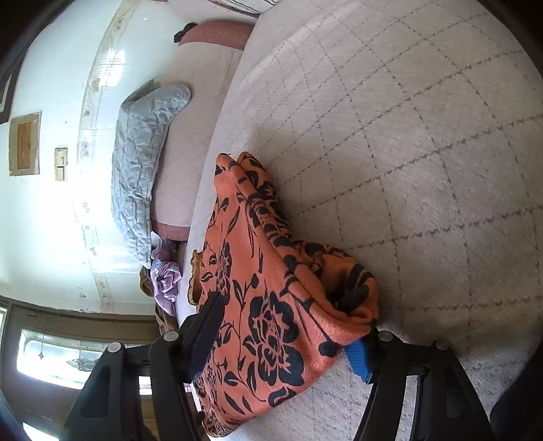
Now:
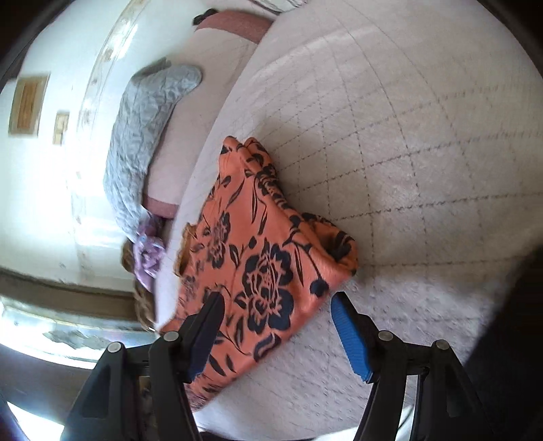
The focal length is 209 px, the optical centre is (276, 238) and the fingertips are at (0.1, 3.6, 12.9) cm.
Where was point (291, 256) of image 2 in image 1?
[292, 309]
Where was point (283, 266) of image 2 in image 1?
[284, 320]
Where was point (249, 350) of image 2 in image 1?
[264, 398]
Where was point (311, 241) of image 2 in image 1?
[312, 294]
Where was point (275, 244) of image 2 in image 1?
[272, 292]
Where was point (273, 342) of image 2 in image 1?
[287, 394]
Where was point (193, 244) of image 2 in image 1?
[201, 272]
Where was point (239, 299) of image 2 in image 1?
[247, 343]
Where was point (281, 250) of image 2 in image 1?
[279, 300]
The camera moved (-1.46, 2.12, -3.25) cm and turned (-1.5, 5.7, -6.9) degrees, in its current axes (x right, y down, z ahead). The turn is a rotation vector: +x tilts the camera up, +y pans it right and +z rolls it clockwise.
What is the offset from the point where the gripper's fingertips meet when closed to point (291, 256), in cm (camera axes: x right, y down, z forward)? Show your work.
Same point in image 1: (292, 309)
Lens distortion: small
Corrected for the turn = (292, 309) rotated by (1.5, -5.7, 6.9) degrees = (263, 303)
Disparity in y = 303 - 256 = 47 px
Pixels from centre = 303 - 238 = 65 px
Depth = (focal length · move down - pixels from centre · move ahead) / disparity = (209 · 2.12 - 65 · (-3.25)) / 47 = (443.08 - (-211.25)) / 47 = 654.33 / 47 = 13.9 cm
Right of the camera = (x - centre x) · depth / focal length = (291 - 276) · 13.9 / 209 = 1.0 cm
Down from the camera = (y - centre y) · depth / focal length = (256 - 238) · 13.9 / 209 = 1.2 cm
Offset = (right, down, depth) - fingertips = (1.0, 1.2, 13.9) - (0.1, 3.6, 12.9) = (0.9, -2.4, 1.0) cm
Is that point where the fingertips would close? no
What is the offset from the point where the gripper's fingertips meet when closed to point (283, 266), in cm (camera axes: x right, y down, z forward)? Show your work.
Same point in image 1: (284, 320)
Lens distortion: too large to triangulate
Estimated depth ≈ 14.0 cm
Right of the camera = (x - centre x) · depth / focal length = (283 - 276) · 14.0 / 209 = 0.5 cm
Down from the camera = (y - centre y) · depth / focal length = (266 - 238) · 14.0 / 209 = 1.9 cm
Offset = (right, down, depth) - fingertips = (0.5, 1.9, 14.0) - (0.1, 3.6, 12.9) = (0.4, -1.7, 1.1) cm
Is that point where the fingertips would close? maybe
